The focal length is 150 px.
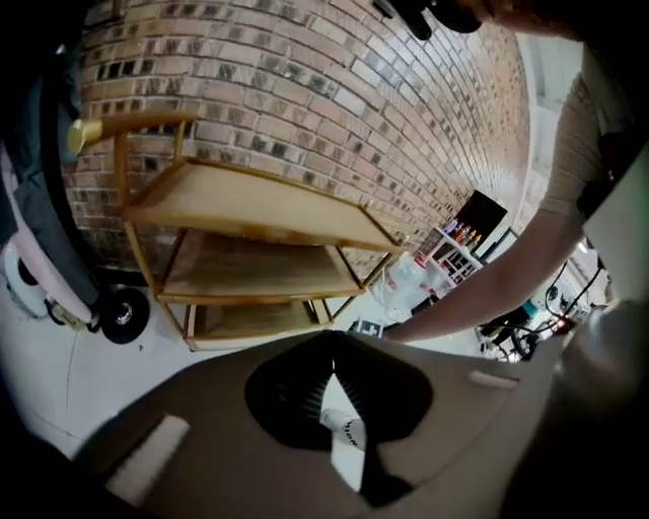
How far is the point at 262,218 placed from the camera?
0.271 m

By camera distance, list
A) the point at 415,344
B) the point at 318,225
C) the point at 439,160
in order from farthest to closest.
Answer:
the point at 415,344, the point at 439,160, the point at 318,225

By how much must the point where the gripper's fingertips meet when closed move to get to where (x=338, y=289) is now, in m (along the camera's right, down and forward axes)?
(0.026, 0.060, 0.430)

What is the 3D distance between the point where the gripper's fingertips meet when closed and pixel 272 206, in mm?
304

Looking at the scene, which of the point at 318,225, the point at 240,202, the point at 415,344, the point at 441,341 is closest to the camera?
the point at 240,202

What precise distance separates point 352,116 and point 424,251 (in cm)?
135.8

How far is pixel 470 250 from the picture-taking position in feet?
3.232

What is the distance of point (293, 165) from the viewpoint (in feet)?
1.602

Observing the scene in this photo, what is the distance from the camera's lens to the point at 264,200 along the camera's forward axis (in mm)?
327

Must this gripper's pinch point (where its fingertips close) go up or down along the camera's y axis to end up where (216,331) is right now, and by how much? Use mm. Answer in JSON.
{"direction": "down", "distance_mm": 286}

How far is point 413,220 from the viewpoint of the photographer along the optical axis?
0.967m

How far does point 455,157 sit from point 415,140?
41.0 centimetres

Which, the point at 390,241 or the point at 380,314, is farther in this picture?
the point at 380,314

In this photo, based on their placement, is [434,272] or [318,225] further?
[434,272]

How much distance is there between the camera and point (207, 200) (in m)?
0.235

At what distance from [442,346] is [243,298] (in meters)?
1.767

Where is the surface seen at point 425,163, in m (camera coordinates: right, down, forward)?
(0.508, -0.496, 0.654)

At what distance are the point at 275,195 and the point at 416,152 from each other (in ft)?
2.274

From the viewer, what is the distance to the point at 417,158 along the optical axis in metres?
0.620

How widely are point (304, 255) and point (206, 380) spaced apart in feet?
1.896

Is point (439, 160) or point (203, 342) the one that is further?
point (439, 160)

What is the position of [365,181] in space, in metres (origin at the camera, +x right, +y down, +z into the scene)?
(0.165, -0.341, 0.636)

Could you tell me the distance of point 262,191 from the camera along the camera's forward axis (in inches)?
14.09

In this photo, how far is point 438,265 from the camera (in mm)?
1138

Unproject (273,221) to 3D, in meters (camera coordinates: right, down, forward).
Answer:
(-0.106, -0.069, 0.279)

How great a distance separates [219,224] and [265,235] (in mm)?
74

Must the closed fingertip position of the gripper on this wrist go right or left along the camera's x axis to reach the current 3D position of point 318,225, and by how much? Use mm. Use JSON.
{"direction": "left", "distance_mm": 31}
